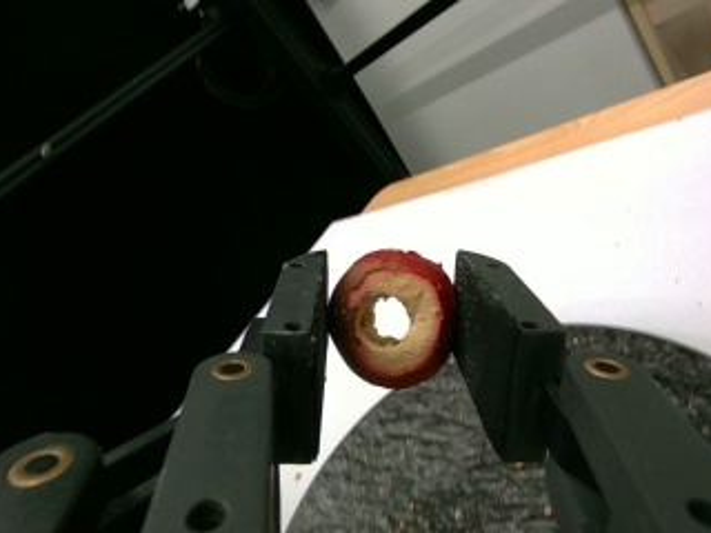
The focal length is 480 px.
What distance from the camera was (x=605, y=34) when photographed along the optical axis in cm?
119.6

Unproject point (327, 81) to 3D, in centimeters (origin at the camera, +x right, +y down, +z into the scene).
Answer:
(-8.0, -53.4, 138.6)

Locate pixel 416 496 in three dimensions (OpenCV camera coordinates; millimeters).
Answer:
(27, 101, 211)

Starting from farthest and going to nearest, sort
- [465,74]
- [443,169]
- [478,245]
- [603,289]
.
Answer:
[465,74], [443,169], [478,245], [603,289]

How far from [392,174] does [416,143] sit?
19.1 centimetres

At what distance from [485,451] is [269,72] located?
4.456ft

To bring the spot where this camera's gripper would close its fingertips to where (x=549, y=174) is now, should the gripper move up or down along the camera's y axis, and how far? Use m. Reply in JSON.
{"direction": "up", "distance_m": 0.077}

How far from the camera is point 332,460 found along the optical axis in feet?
0.813

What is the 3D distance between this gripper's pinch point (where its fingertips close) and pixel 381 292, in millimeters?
17

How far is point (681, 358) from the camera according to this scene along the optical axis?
0.547 feet

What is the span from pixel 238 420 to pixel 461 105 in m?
1.559

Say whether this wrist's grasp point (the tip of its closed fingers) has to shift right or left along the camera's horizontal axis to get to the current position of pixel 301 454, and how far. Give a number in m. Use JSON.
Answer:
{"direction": "left", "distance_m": 0.017}

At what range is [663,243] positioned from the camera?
0.239 metres

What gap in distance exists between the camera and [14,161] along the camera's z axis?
1.006 meters

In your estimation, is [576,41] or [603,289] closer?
[603,289]

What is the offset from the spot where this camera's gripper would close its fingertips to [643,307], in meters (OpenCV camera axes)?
(0.123, 0.012, 0.107)

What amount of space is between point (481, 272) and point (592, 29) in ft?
4.547

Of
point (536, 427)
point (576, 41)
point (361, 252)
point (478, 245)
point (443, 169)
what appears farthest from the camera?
point (576, 41)

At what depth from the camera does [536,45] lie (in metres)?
1.284

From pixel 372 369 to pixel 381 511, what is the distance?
0.497ft

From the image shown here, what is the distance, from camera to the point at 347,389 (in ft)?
1.085

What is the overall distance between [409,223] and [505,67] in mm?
1087

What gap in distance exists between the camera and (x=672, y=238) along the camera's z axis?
238 millimetres

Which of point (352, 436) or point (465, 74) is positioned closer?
point (352, 436)

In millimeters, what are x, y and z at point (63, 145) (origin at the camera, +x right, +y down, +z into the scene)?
(-636, -264, 1043)

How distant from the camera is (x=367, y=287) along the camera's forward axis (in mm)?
96

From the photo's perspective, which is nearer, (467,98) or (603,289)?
(603,289)
